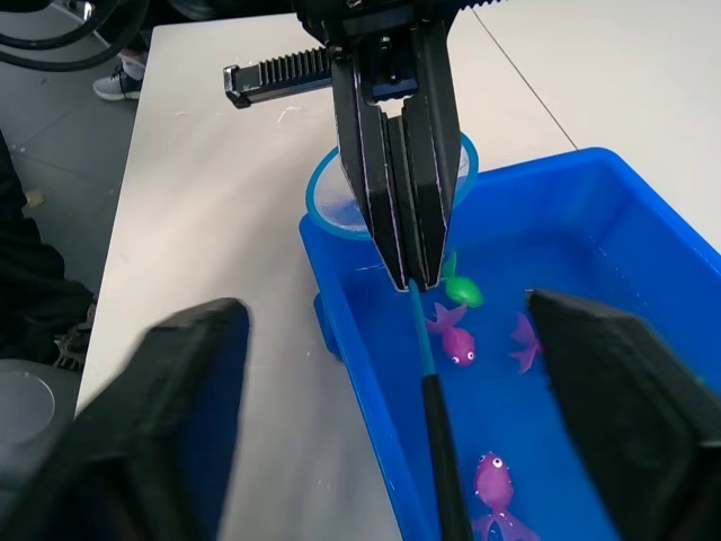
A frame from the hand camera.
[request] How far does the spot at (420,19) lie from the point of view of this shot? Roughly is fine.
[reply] 13 cm.
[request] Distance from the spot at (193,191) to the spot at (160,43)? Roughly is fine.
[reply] 28 cm.
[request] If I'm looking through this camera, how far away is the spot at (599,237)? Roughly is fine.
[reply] 28 cm.
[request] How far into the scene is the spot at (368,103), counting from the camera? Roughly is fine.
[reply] 13 cm.
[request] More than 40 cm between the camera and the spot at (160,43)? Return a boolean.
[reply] True
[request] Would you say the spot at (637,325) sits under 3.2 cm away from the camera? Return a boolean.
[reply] False
